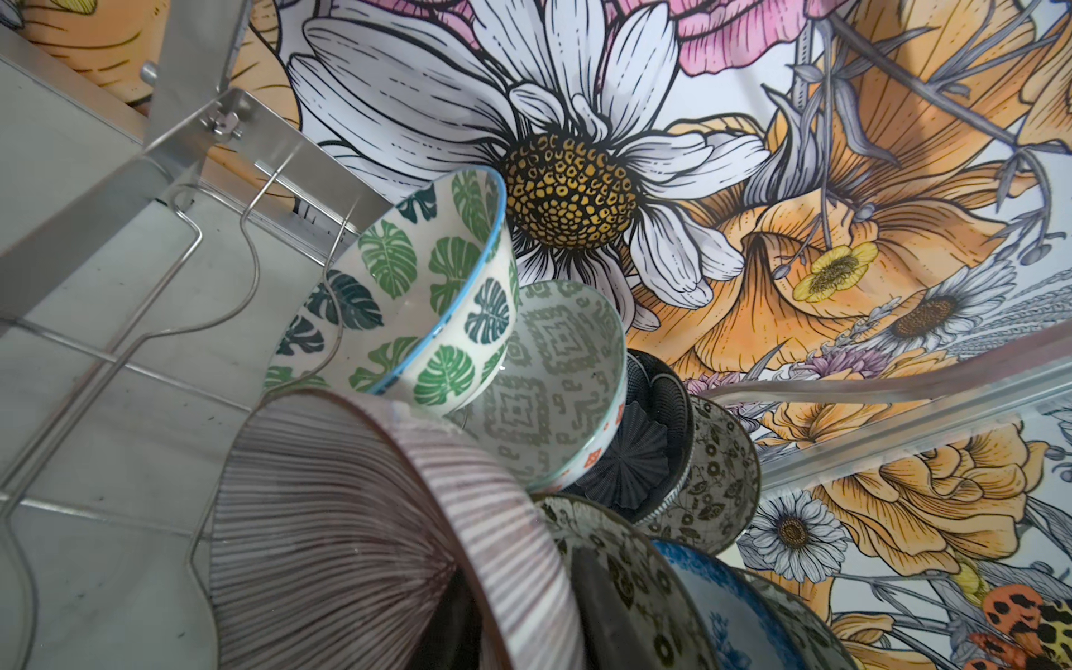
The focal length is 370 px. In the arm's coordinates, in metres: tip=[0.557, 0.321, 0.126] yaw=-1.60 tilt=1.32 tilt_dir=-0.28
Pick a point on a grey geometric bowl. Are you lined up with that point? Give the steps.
Grey geometric bowl: at (550, 377)
Where the gripper would land if it went straight down: (329, 634)
Gap right in the picture ≈ 0.066 m
Gap up in the picture ≈ 0.122 m
Picture right, in the arm's axes = (cos(yaw), sin(yaw)) = (cos(-1.60), sin(-1.60)) = (-0.029, -1.000)
Picture up, in the arm's axes = (-sin(yaw), cos(yaw)) = (1.000, -0.029)
Move = gap right * picture right + gap up * picture up = 0.066 * (-0.029, -1.000) + 0.122 * (1.000, -0.029) = (0.120, -0.070) m
Goal = tip + move = (0.557, 0.321) + (0.120, -0.070) = (0.677, 0.251) m
Distance to move = sqrt(0.120^2 + (-0.070)^2) = 0.139 m
Lined up (within 0.02 m)? 0.139 >= 0.02, so no
